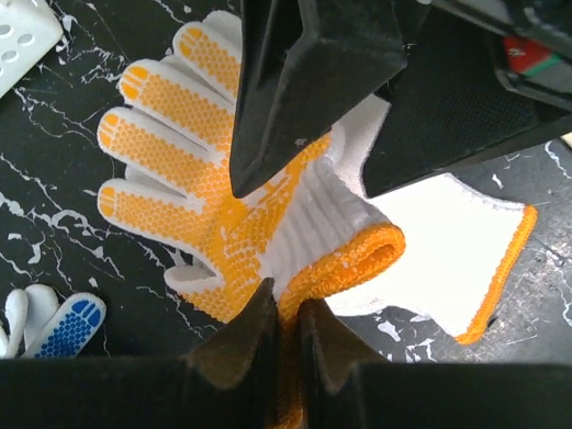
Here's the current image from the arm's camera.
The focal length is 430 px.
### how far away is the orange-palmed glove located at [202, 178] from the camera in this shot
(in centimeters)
The depth is 23.9cm.

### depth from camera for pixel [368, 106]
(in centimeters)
About 23.1cm.

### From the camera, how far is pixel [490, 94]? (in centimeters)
Around 13.3cm.

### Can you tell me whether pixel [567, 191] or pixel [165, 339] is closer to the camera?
Pixel [567, 191] is the nearer one.

